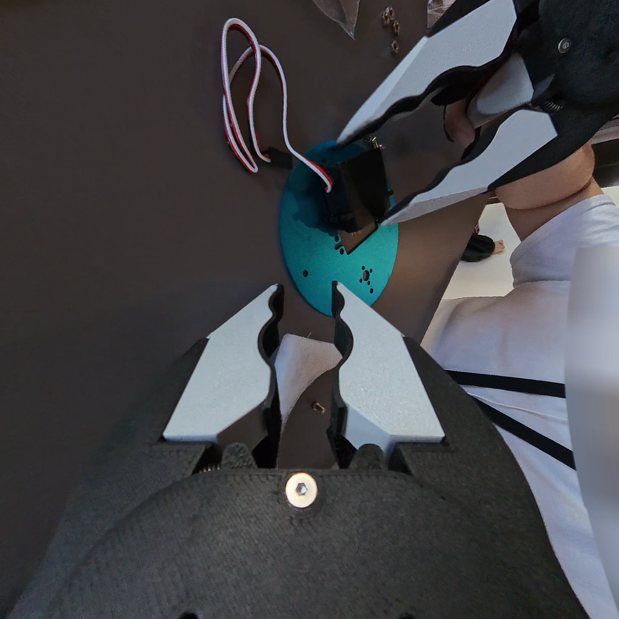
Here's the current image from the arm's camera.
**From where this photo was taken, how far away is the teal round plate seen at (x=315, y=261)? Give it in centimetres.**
About 17.0 centimetres.

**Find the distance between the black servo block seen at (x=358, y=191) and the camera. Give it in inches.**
About 6.2 inches.

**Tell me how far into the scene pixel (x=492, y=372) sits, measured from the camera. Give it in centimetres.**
About 30.5 centimetres.

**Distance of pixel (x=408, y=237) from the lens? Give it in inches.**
About 9.3 inches.

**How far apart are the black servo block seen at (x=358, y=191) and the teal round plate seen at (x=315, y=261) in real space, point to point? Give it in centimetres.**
About 4.9 centimetres.

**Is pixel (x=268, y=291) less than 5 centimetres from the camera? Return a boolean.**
False

